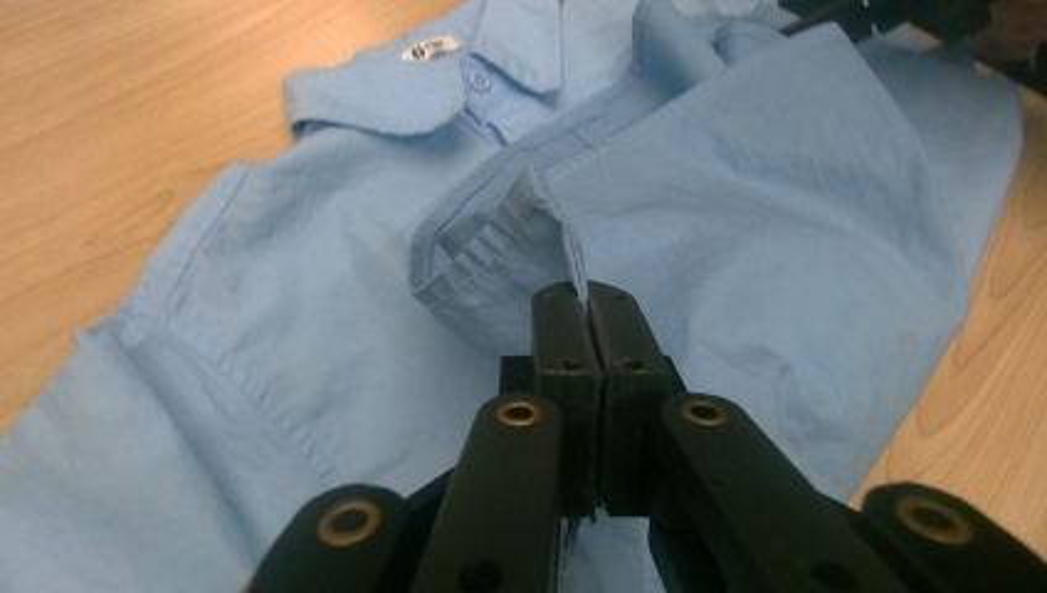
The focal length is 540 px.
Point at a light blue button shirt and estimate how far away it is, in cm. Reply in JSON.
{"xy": [275, 381], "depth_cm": 18.4}
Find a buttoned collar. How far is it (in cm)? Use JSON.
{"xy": [391, 92], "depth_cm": 24.9}
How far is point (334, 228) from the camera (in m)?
0.217
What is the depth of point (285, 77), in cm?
25.5
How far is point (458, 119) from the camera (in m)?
0.250
